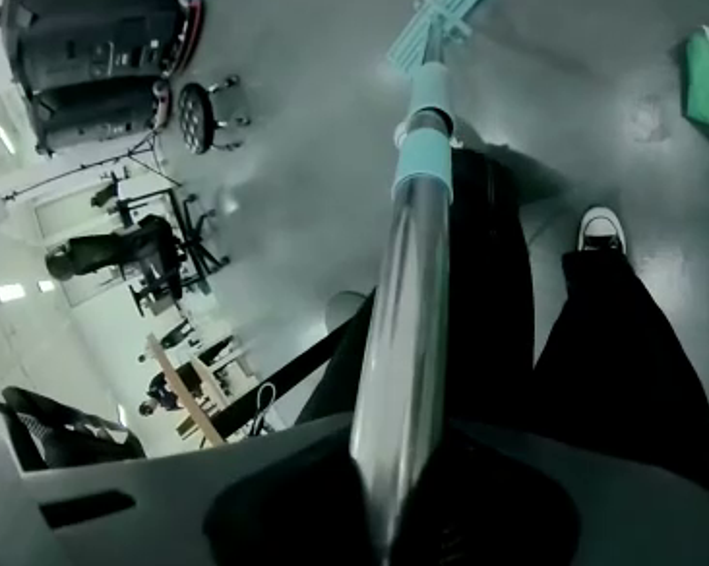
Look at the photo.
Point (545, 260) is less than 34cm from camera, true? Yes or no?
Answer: no
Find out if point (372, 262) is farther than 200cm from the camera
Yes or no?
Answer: no
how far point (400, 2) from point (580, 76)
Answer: 51.7cm
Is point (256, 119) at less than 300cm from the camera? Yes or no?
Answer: yes
